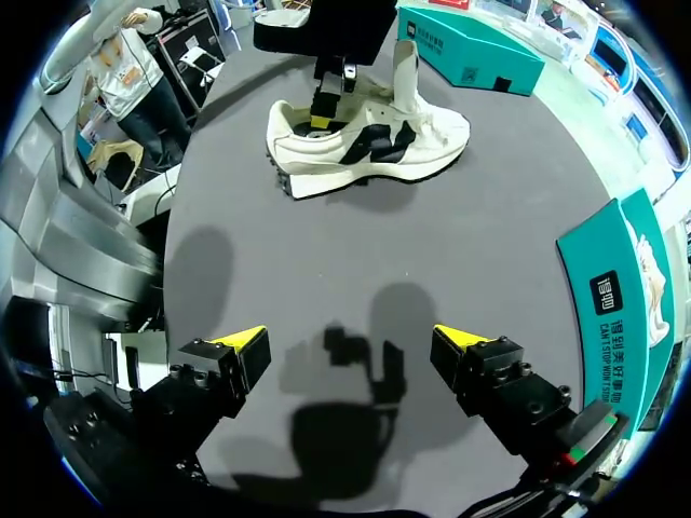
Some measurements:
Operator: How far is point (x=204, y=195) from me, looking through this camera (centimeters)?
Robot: 31.9 centimeters from the camera.
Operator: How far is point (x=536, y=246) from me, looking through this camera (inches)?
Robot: 10.0 inches.
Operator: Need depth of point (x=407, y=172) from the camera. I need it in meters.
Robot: Depth: 0.282 meters.
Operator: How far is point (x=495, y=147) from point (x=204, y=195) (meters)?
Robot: I'd say 0.509 meters.
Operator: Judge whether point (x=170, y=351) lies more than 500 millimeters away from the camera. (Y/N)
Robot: N
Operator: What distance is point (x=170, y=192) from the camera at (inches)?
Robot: It's 24.0 inches away.
